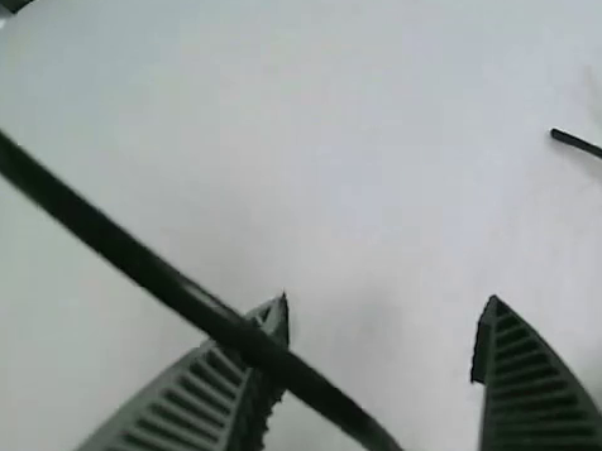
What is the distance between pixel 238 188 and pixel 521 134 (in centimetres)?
12.0

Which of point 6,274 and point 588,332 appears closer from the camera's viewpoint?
point 588,332

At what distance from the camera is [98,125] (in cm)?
30.4

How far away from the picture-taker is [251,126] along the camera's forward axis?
0.27m

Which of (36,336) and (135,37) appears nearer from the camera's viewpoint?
(36,336)

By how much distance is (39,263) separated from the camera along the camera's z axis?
0.862ft

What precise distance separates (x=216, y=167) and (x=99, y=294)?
74 mm

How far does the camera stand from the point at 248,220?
23.9 cm

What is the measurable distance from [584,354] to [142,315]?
0.16m

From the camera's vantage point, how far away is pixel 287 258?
0.732 ft

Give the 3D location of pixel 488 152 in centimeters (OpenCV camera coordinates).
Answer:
(7.4, -2.9, 22.1)

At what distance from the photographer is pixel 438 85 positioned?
9.76 inches

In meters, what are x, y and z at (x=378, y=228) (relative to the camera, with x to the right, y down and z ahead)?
(0.030, 0.001, 0.218)

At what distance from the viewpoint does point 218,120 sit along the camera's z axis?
0.28m

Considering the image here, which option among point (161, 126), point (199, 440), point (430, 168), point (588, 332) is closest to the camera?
point (199, 440)

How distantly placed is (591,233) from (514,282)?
0.103ft

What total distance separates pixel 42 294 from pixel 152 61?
0.14 meters

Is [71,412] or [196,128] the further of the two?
[196,128]

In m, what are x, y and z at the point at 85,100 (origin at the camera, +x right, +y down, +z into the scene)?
(-0.120, -0.070, 0.319)

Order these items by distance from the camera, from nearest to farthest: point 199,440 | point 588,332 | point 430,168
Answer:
1. point 199,440
2. point 588,332
3. point 430,168

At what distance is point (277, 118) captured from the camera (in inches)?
10.49

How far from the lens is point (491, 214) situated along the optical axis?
20.7 cm

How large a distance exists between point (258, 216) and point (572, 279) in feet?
0.40
